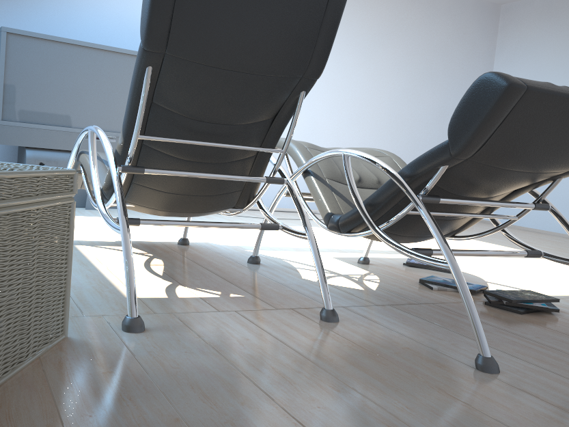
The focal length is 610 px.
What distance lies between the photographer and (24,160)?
5131 millimetres

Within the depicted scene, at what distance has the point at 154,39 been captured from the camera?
207 cm

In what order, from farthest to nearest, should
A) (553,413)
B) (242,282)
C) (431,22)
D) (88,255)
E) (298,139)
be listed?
1. (431,22)
2. (298,139)
3. (88,255)
4. (242,282)
5. (553,413)

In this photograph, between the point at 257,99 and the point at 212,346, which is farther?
the point at 257,99

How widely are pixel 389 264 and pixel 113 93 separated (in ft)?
10.0

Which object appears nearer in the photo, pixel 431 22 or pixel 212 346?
pixel 212 346

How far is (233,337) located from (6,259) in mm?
817

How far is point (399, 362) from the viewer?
1.91 metres

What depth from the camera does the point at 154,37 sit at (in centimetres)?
207

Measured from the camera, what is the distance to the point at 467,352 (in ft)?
6.85

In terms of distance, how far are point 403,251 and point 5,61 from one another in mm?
4044

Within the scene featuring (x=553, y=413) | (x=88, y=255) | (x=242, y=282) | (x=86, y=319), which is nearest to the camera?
(x=553, y=413)

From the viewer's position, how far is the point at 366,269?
3.58 meters

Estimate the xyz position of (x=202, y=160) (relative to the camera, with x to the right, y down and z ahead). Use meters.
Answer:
(-0.34, -0.22, 2.53)

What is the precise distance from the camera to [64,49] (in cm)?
516

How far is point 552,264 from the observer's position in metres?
4.61

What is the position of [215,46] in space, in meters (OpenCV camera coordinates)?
(-0.25, -0.60, 2.16)

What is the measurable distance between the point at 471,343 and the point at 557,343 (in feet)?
1.26

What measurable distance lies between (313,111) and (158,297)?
4864 mm

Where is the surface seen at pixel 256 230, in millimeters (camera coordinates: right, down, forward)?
(-229, 139, 4938)

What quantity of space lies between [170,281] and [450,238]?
4.57ft

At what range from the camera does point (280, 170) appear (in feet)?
8.92

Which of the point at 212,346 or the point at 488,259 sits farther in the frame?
the point at 488,259
